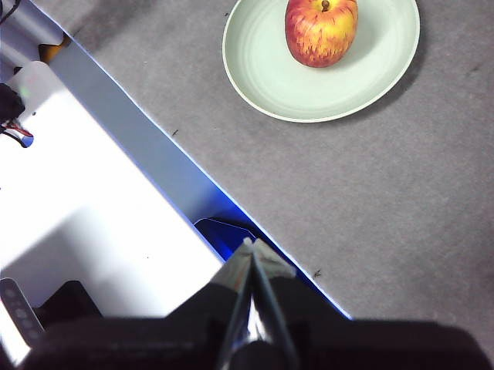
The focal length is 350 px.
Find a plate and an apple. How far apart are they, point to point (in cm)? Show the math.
Plate: at (292, 92), depth ~ 37.7 cm
Apple: at (319, 27), depth ~ 31.3 cm
Gap across the image ~ 4.4 cm
Depth gap = 37.7 - 31.3 = 6.4 cm
Distance = sqrt(gap across the image**2 + depth gap**2) = sqrt(4.4**2 + 6.4**2) = 7.8 cm
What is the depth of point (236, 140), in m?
0.380
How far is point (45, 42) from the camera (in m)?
1.505
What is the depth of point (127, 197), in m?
0.389
